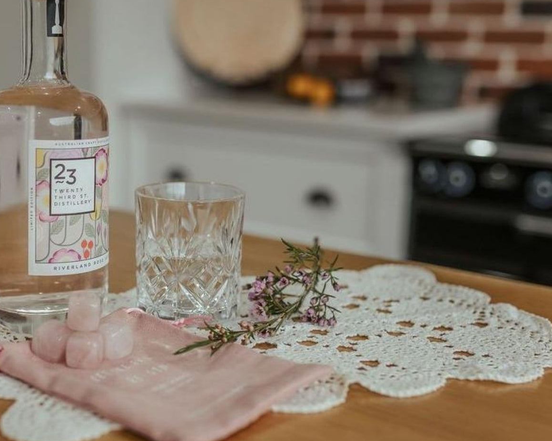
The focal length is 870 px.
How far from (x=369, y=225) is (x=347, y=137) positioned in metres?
0.23

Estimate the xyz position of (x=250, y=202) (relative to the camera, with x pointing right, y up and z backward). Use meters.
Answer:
(-0.07, 0.05, -2.46)

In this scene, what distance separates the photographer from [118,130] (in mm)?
2633

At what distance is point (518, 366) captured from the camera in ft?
2.40

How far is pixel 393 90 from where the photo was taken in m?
2.84

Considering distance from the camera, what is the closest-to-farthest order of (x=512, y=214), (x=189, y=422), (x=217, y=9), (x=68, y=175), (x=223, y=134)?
(x=189, y=422), (x=68, y=175), (x=512, y=214), (x=223, y=134), (x=217, y=9)

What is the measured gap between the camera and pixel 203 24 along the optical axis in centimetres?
288

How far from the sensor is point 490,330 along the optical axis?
2.71 ft

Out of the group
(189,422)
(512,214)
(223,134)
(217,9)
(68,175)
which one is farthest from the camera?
(217,9)

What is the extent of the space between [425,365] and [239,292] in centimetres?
20

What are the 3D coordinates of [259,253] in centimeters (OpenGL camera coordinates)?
(-2, -4, -108)

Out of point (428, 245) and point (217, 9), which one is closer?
point (428, 245)

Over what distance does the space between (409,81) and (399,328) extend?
1.96m

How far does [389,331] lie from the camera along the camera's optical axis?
81cm

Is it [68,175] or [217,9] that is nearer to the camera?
[68,175]

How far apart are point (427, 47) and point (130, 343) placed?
2.23 meters

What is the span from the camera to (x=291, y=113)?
2.33 meters

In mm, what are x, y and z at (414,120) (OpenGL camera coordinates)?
(343, 248, -2161)

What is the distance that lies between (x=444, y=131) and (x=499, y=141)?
0.72 feet

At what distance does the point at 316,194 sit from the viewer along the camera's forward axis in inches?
90.4

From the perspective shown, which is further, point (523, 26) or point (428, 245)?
point (523, 26)

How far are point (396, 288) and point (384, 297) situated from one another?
4cm

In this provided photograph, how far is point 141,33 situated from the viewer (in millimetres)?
2690
